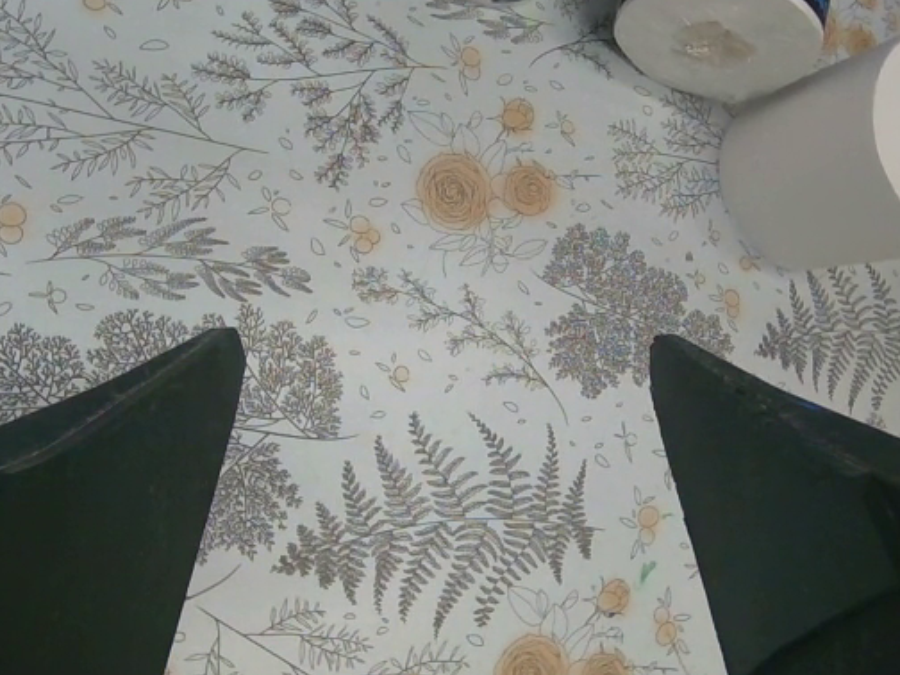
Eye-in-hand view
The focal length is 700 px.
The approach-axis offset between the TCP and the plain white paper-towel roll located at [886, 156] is 6.4 inches.
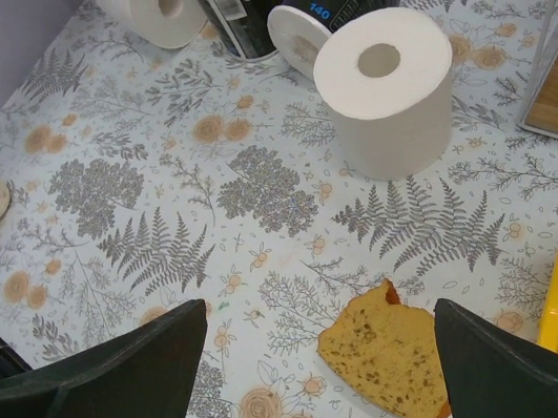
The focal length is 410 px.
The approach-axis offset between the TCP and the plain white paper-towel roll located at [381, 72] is 10.2 inches.
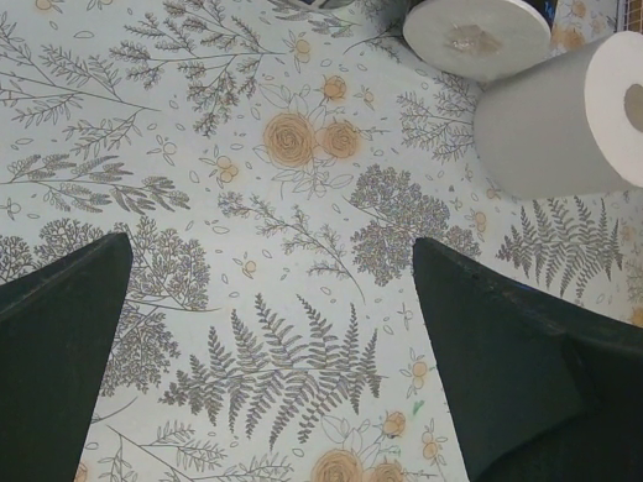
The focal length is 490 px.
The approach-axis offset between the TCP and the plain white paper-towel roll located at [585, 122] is 6.1 inches.
